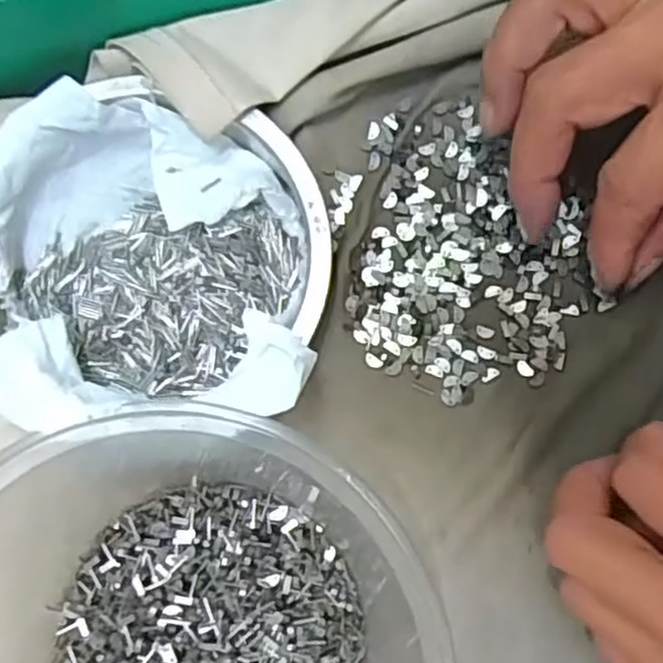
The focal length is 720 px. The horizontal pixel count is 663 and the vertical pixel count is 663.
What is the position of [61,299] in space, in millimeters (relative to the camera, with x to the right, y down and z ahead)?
(-97, -12, 260)

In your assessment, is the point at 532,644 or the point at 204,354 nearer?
the point at 532,644

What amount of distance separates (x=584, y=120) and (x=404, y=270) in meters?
0.077

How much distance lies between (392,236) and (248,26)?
8.8cm

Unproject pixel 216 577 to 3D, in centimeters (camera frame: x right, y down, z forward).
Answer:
(-3.8, 8.0, 23.1)

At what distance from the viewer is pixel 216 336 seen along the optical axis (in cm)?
25.8

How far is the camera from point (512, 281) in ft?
0.835

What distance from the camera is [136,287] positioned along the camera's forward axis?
0.261 metres

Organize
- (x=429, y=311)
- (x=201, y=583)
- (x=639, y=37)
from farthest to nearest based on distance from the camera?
(x=429, y=311), (x=201, y=583), (x=639, y=37)

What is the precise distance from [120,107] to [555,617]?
0.741 feet

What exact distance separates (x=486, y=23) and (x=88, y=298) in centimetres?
17.1

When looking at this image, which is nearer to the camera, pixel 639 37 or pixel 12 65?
pixel 639 37

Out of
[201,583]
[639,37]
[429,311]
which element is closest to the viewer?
[639,37]

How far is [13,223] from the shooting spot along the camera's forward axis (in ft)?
0.836

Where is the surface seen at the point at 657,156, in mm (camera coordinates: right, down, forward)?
(91, -49, 201)

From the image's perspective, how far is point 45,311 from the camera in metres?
0.258

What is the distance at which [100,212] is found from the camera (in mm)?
267

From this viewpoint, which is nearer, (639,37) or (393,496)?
(639,37)

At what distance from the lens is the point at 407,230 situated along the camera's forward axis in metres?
0.258

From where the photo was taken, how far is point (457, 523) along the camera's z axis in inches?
9.35

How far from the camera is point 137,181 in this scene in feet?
0.876

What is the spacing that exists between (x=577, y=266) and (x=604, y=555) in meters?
0.105

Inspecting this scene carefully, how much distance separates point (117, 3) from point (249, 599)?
20.2 centimetres
